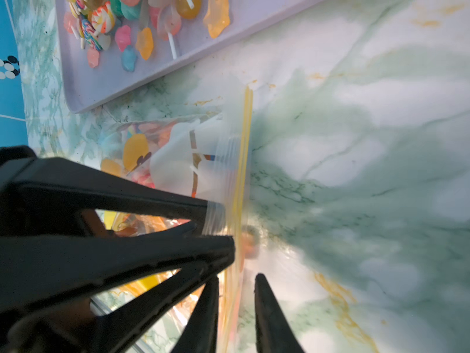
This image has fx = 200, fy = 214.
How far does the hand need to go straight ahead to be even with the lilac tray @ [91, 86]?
That'd be 19.7 centimetres.

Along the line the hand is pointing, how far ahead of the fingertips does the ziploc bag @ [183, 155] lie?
5.2 centimetres ahead.

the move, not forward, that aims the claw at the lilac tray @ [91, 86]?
The move is 17.4 centimetres left and 6.9 centimetres up.

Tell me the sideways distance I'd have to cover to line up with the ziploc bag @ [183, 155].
Roughly 3.1 centimetres left for the ziploc bag @ [183, 155].

